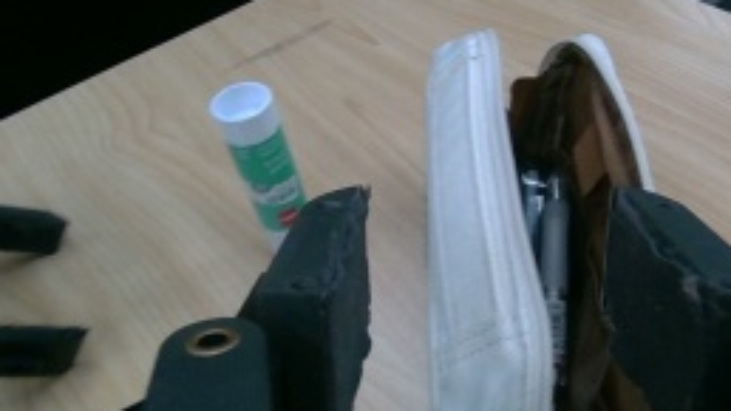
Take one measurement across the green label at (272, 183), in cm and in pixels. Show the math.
Physical size ≈ 2.1 cm
Edge pixels: (249, 192), (295, 176)
Size in the image = √((295 - 249)² + (192 - 176)²) = 49 px
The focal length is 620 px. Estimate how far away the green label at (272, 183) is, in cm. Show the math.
Distance from the camera = focal length × physical size / size in the image = 620 × 2.1 / 49 = 26.6 cm
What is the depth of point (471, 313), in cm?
16.6
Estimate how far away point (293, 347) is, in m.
0.072
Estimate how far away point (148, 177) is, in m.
0.367
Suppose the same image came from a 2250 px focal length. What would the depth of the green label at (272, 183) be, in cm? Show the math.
Distance from the camera = focal length × physical size / size in the image = 2250 × 2.1 / 49 = 96.4 cm
